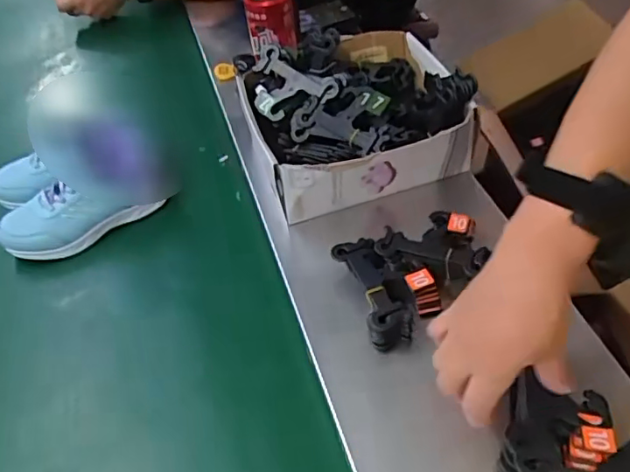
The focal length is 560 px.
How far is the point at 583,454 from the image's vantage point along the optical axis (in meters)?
0.414

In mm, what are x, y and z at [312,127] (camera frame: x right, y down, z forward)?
(-2, -117, 599)

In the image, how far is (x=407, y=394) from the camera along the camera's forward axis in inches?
19.58

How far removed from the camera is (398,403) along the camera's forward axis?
0.499 meters

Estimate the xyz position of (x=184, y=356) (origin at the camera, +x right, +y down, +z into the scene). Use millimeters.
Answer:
(-125, 115, 534)

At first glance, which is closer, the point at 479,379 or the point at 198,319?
the point at 479,379

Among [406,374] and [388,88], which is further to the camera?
[388,88]

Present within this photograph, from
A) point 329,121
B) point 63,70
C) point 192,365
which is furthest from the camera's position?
point 63,70

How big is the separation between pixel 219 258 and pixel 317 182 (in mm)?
145

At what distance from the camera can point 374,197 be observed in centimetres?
61.6

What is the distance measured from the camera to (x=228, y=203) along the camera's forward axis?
668 millimetres

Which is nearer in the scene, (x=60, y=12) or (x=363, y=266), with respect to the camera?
(x=363, y=266)

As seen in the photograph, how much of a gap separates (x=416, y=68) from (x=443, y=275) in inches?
11.07

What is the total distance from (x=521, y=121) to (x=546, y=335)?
0.877 metres

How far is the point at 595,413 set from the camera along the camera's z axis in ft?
1.387

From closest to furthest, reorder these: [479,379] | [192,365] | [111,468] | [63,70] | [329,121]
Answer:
1. [479,379]
2. [111,468]
3. [192,365]
4. [329,121]
5. [63,70]

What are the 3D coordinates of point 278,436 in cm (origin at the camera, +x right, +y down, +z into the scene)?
(-3.2, 17.9, 49.9)

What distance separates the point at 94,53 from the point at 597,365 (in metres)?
0.874

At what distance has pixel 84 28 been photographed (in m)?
1.000

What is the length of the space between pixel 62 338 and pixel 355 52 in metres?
0.472

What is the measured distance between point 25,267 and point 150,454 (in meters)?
0.301

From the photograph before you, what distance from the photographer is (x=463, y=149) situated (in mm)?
595

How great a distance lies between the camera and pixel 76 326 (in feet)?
1.921
